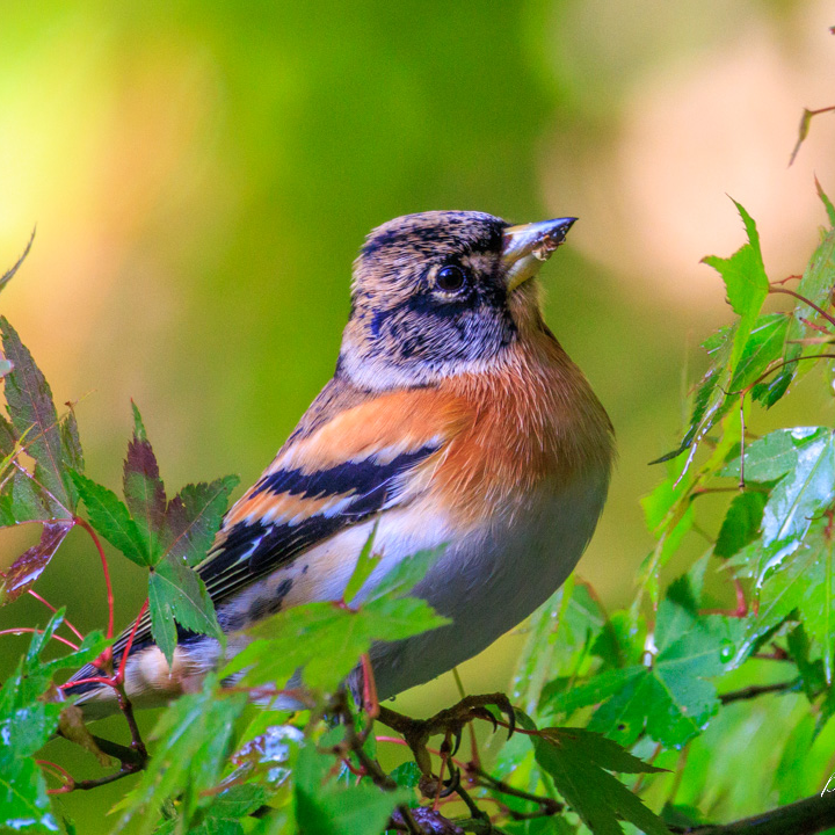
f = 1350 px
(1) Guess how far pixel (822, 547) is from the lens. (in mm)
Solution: About 242 mm.
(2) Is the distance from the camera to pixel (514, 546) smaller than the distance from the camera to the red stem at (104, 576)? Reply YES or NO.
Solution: NO
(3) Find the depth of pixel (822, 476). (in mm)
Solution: Somewhere near 237 mm.
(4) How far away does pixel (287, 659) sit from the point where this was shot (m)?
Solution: I'd say 0.177 m.
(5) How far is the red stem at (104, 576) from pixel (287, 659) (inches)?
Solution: Around 2.7 in.
